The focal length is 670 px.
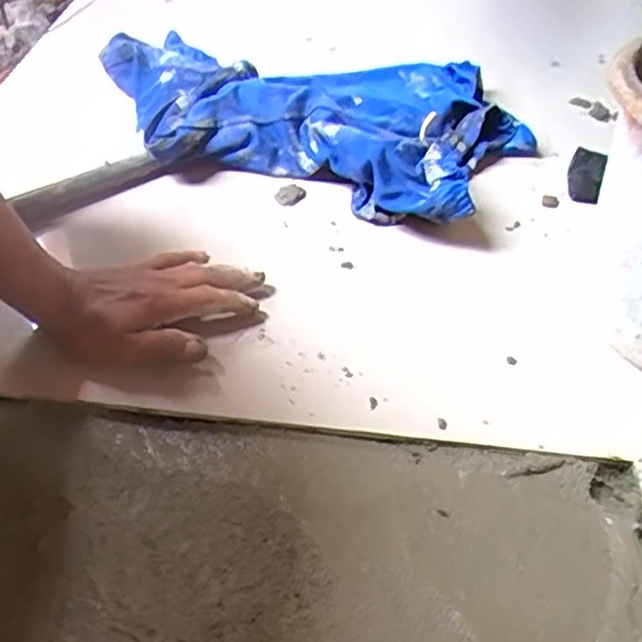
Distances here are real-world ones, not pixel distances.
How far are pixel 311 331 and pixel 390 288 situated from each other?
99 mm

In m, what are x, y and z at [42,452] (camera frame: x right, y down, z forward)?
(-0.180, 0.085, 0.430)

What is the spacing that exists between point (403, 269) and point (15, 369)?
0.325 metres

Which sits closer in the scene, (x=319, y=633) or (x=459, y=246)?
(x=319, y=633)

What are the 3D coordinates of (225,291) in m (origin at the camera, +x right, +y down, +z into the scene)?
(-0.071, -0.022, 0.497)

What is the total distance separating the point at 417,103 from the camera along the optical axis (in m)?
0.732

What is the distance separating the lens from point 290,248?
1.969 feet

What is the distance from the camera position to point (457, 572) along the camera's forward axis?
400 mm

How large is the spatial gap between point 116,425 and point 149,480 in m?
0.048

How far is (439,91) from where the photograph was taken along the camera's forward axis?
0.753 meters

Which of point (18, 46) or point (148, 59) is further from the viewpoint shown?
point (18, 46)

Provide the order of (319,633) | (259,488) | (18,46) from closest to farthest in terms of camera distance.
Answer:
1. (319,633)
2. (259,488)
3. (18,46)

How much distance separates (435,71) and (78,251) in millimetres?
448

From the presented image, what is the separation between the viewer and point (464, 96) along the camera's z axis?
75.9 centimetres

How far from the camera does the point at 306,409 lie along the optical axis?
0.470 m

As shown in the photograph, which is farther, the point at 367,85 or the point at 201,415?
the point at 367,85

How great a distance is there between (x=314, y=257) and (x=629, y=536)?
327 mm

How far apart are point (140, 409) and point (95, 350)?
51 mm

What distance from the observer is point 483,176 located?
0.707m

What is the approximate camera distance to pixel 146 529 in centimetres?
40.5

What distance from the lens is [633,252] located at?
0.481 meters

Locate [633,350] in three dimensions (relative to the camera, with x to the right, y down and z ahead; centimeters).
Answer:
(24.2, 2.3, 51.5)

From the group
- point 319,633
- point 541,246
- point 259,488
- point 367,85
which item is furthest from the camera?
point 367,85
